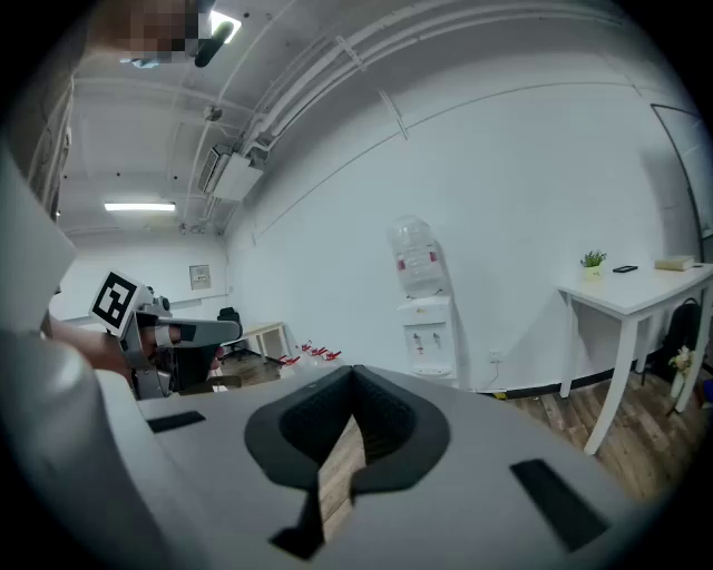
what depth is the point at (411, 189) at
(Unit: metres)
1.121 metres
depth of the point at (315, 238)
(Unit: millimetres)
1718 millimetres
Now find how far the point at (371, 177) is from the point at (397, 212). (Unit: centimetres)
40.7 centimetres
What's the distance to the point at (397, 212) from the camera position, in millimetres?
1204 millimetres
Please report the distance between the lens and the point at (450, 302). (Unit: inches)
36.1 inches
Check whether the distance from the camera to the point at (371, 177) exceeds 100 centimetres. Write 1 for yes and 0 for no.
1
